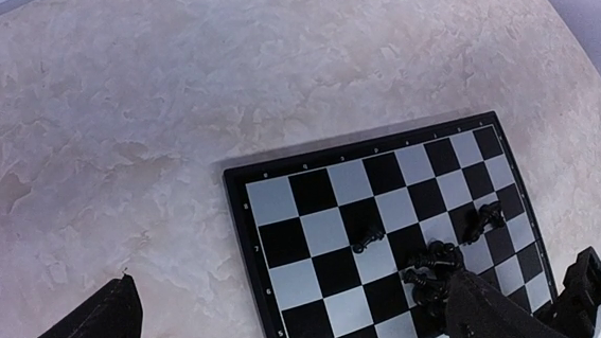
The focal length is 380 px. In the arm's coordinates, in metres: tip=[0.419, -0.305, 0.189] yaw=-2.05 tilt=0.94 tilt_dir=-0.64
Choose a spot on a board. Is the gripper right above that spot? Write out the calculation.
Board: pixel (336, 306)
Going straight down, the gripper lands at: (238, 295)
Offset right in the image ≈ 0.069 m
Offset up in the image ≈ -0.009 m
Image right, in the arm's axes = (cos(yaw), sin(yaw)) = (cos(-2.05), sin(-2.05)) = (-0.461, -0.887)
Image up, in the arm's axes = (-sin(yaw), cos(yaw)) = (0.887, -0.461)
Move = offset right × image right + offset up × image up = 0.069 × (-0.461, -0.887) + (-0.009) × (0.887, -0.461) = (-0.040, -0.057) m
Target = tip + move = (0.419, -0.305) + (-0.040, -0.057) = (0.379, -0.362) m
Distance to move = √((-0.040)² + (-0.057)²) = 0.070 m
Lined up (within 0.02 m)? 0.070 ≥ 0.02, so no
